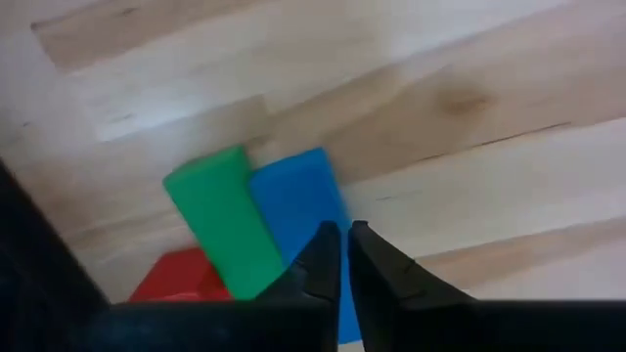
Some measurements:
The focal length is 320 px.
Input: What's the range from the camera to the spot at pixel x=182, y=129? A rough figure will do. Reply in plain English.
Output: The spot at pixel x=182, y=129 sits 12 centimeters from the camera.
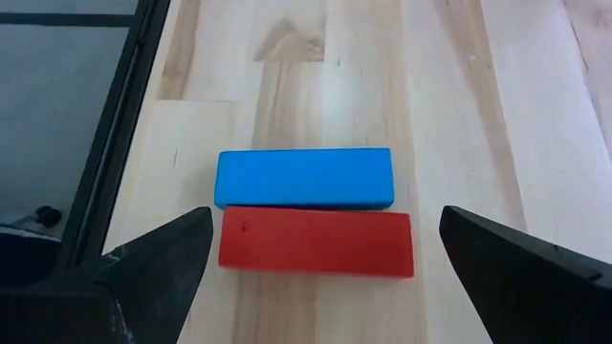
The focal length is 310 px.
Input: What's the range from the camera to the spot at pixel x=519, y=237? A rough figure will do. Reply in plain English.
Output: The spot at pixel x=519, y=237 sits 8 centimeters from the camera.
